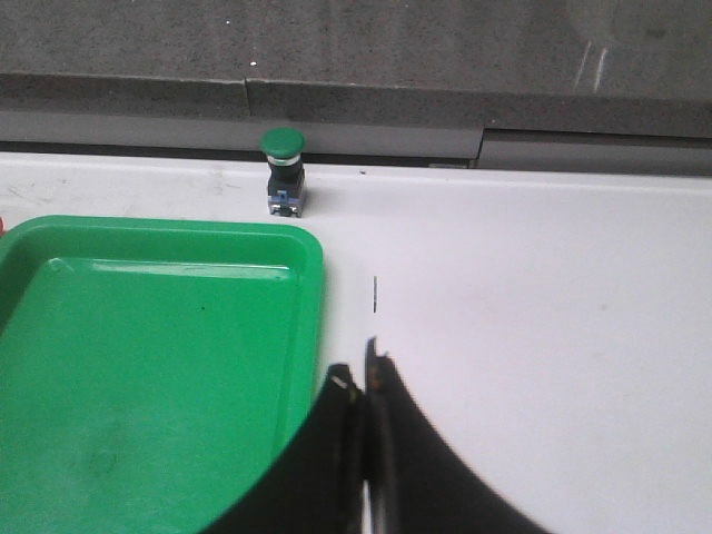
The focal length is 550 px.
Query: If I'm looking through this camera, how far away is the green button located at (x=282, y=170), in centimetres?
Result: About 47.5 centimetres.
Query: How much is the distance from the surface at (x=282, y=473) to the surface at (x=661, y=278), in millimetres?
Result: About 482 millimetres.
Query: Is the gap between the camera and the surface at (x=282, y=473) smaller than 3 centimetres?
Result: No.
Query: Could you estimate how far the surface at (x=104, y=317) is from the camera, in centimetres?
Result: About 42.8 centimetres.
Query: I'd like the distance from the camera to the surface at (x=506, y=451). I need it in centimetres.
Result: About 36.6 centimetres.
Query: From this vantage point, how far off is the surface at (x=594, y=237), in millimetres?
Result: About 503 millimetres.
